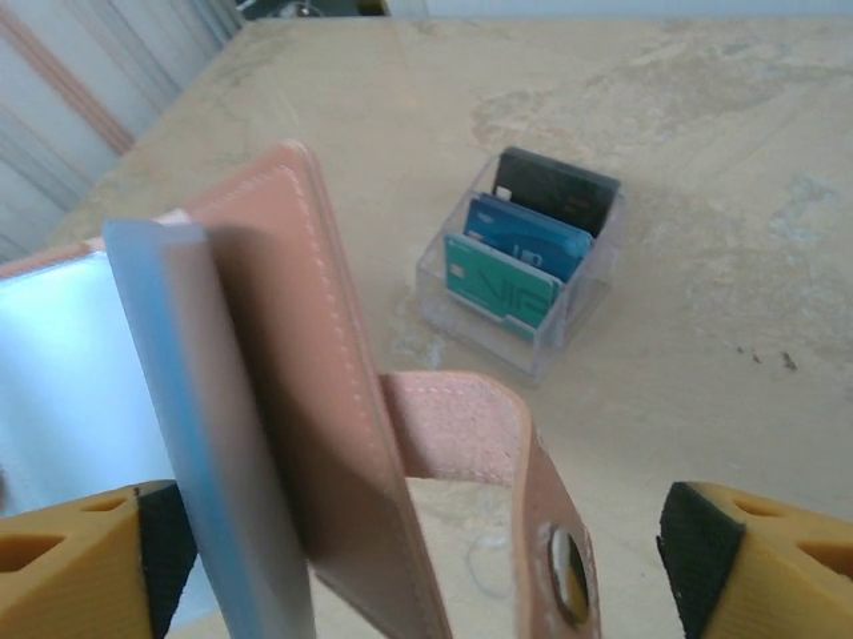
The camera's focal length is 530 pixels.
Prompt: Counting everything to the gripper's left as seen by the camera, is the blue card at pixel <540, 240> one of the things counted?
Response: no

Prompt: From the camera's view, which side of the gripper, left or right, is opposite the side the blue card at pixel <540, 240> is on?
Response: left

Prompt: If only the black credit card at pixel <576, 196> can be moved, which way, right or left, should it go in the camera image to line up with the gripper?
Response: left

